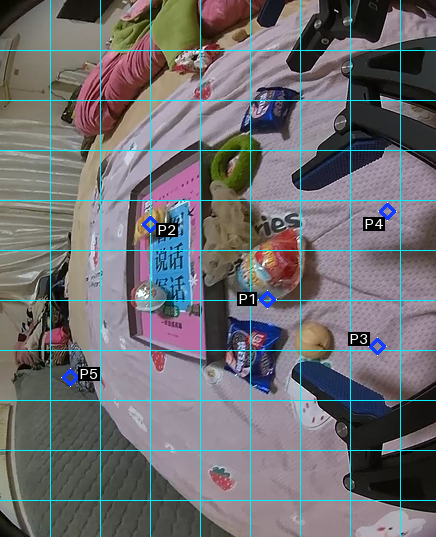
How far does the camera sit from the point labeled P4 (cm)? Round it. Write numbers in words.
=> fourteen centimetres
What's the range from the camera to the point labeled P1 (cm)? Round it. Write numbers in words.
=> twenty centimetres
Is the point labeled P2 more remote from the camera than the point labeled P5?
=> no
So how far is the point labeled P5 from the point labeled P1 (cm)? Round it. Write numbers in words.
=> one hundred forty-seven centimetres
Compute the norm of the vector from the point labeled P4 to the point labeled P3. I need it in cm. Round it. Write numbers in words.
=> eleven centimetres
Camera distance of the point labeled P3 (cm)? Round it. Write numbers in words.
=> fourteen centimetres
